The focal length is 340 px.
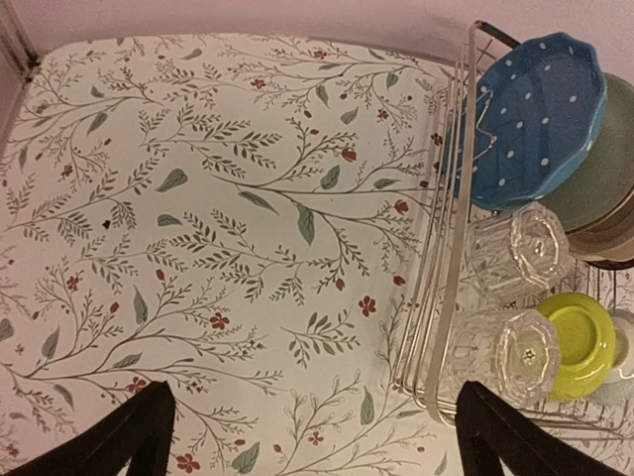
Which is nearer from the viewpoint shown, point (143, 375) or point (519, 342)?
point (519, 342)

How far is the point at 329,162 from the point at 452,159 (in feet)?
0.47

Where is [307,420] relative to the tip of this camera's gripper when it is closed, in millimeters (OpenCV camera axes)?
(-6, 103, 158)

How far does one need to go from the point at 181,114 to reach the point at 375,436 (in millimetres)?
359

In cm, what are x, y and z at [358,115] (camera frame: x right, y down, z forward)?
(4.9, -12.9, 35.4)

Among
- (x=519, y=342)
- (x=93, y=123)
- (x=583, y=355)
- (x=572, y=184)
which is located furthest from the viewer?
(x=93, y=123)

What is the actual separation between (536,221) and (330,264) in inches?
6.93

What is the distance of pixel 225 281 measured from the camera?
0.901 feet

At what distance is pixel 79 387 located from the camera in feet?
0.72

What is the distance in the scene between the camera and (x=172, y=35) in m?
0.36

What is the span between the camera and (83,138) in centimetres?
28.6

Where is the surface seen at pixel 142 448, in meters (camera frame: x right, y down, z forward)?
(-0.050, 0.063, 0.077)

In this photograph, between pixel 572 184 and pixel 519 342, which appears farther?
pixel 572 184

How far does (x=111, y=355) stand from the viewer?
23.5 centimetres

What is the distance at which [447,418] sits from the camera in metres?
0.17

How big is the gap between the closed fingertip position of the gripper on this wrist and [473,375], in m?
0.16

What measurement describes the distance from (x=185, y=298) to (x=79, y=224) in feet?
0.41

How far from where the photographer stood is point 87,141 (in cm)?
28.5

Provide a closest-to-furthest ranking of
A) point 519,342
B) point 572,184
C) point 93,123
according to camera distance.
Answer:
point 519,342 < point 572,184 < point 93,123

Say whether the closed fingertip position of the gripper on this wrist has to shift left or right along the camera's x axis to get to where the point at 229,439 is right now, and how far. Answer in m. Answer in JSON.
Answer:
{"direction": "left", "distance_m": 0.069}

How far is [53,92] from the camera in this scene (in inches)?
11.54

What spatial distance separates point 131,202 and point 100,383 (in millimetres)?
162

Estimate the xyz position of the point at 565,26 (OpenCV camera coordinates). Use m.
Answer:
(0.377, -0.311, 0.343)

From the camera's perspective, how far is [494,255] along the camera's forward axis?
9.15 inches

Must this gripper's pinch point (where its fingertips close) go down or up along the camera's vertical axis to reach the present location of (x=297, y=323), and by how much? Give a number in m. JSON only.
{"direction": "down", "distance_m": 0.023}

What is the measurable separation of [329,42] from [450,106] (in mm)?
176

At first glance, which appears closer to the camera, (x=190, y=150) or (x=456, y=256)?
(x=456, y=256)
